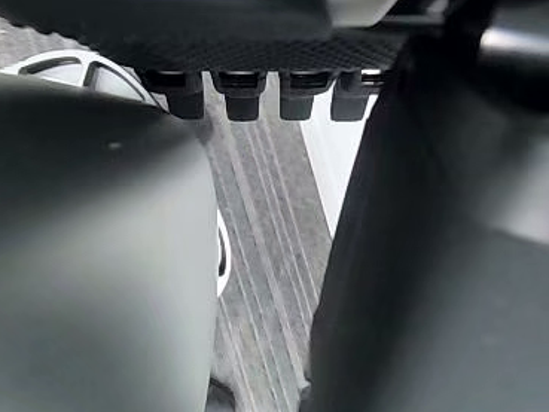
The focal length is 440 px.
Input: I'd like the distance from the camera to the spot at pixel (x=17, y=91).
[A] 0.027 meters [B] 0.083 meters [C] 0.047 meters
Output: B
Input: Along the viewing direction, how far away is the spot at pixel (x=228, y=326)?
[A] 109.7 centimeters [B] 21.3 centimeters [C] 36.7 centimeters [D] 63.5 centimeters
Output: D
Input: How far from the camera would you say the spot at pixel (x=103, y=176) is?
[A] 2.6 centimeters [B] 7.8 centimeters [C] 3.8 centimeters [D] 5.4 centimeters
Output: B
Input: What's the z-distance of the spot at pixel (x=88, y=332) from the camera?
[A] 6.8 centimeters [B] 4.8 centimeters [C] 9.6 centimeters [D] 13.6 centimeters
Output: A
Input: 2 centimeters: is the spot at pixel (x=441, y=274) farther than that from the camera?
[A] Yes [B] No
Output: A
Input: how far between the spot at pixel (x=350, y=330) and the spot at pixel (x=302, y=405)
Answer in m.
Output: 0.027 meters.
